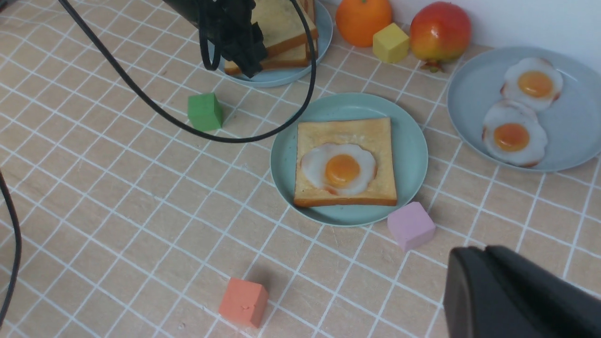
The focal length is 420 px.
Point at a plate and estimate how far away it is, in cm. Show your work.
Position in the image: (349, 106)
Edges: (297, 211), (404, 110)
Apparent size = √((404 - 297)² + (211 - 110)²) = 147 px
True size ≈ 18.3 cm
Distance = focal length · true size / apparent size = 420 · 18.3 / 147 = 52.3 cm
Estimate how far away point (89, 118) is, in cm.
61.1
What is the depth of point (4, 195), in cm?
53.7
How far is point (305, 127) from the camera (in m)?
0.535
